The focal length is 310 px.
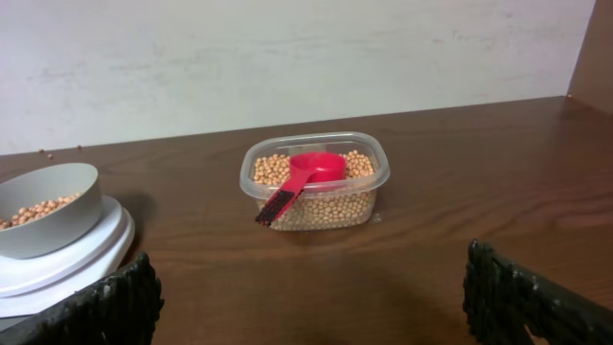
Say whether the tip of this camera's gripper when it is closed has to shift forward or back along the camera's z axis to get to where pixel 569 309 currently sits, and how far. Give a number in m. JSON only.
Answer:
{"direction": "back", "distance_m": 0.037}

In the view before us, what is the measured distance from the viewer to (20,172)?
54.4cm

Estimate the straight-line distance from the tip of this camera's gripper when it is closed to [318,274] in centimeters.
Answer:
21.6

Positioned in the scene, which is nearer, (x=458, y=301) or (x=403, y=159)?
(x=458, y=301)

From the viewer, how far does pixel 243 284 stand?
0.978 ft

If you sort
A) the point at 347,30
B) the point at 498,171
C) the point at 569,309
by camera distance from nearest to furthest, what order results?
the point at 569,309
the point at 498,171
the point at 347,30

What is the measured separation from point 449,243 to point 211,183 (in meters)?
0.323

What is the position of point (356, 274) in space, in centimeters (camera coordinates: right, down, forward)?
(5.1, 9.9, 29.6)

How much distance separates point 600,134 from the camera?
1.560ft

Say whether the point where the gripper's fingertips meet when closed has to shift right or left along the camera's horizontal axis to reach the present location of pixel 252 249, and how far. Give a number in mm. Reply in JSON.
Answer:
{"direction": "left", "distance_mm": 55}

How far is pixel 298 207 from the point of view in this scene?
323mm

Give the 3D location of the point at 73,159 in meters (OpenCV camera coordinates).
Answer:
(-0.428, -0.021, 0.572)

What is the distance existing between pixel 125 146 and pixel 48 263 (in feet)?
1.155

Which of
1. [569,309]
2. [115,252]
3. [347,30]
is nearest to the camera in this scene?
[569,309]

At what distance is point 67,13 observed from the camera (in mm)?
497

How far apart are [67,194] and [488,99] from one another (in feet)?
2.346

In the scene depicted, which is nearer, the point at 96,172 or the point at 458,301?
the point at 458,301

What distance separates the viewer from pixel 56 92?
55.7 cm

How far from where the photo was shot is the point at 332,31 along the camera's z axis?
53.5 cm

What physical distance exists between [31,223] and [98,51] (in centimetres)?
37.6

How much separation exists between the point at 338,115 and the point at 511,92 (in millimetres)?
347

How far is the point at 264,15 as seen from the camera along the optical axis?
1.693 feet

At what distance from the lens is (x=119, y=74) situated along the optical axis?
0.548 metres

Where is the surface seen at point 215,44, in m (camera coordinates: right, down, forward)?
(-0.151, -0.218, 0.534)

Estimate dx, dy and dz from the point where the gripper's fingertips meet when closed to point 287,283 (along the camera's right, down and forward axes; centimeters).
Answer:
(-1.5, 7.2, 20.0)

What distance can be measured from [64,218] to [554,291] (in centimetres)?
35.9

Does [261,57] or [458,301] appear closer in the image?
[458,301]
